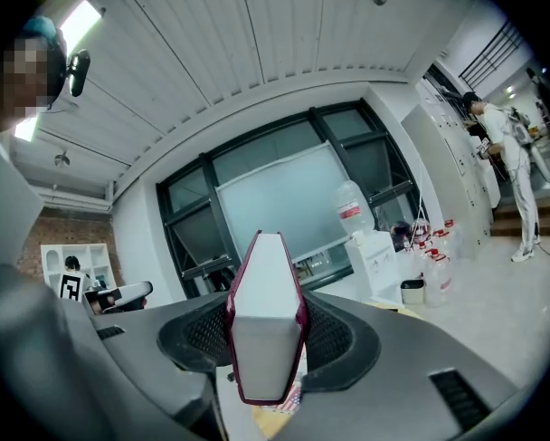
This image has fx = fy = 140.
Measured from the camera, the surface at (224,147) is 171 cm away.
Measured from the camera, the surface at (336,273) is 151 cm away.
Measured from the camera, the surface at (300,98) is 137 cm away.
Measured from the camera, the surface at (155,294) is 134 cm away.
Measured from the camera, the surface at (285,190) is 162 cm away.
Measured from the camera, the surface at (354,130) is 166 cm away.
